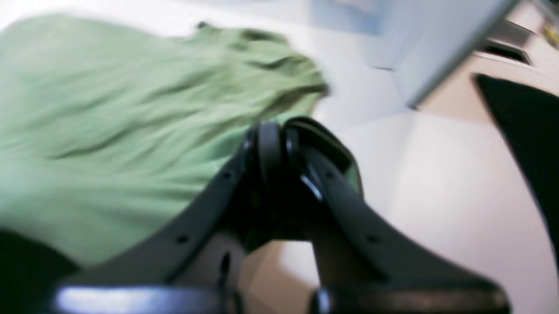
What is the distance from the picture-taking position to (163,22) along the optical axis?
0.42 meters

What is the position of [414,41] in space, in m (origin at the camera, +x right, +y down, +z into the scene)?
(0.239, -0.207, 0.424)

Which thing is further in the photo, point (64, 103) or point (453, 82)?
point (453, 82)

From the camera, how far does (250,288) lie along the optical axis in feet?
0.80

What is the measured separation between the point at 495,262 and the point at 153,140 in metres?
0.47

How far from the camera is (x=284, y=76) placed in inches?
16.09

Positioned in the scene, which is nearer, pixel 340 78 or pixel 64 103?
pixel 64 103

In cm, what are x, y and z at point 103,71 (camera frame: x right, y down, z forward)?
(-25.5, -12.4, 34.2)

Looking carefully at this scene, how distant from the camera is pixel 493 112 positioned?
47.5 centimetres

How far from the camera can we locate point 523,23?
2.440ft

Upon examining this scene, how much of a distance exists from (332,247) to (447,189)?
37.3cm

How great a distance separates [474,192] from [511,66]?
0.45 metres

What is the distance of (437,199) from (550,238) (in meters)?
0.18

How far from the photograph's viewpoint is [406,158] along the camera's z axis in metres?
0.37

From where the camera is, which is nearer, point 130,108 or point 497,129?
point 130,108

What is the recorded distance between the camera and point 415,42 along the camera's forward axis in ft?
1.38

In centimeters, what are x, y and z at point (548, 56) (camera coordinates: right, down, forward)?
(75.8, -28.4, 65.9)

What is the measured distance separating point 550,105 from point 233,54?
693mm

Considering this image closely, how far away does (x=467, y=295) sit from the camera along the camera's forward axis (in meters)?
0.04

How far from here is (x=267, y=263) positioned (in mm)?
259

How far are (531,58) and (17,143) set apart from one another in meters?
1.07
